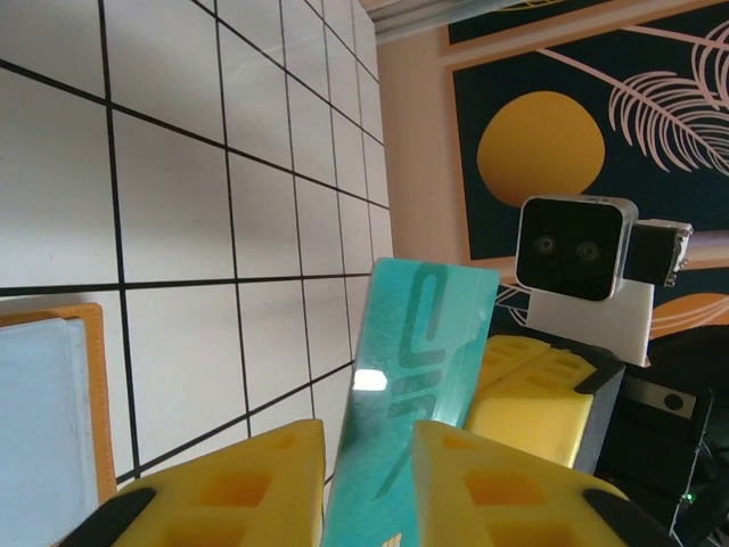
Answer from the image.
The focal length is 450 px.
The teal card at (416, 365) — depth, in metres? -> 0.106 m
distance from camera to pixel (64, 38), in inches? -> 8.8 in
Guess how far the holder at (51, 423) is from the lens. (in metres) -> 0.192 m
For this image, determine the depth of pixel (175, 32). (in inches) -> 11.7 in
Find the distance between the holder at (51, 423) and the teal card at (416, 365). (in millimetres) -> 175 mm
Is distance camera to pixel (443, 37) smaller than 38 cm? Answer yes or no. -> no
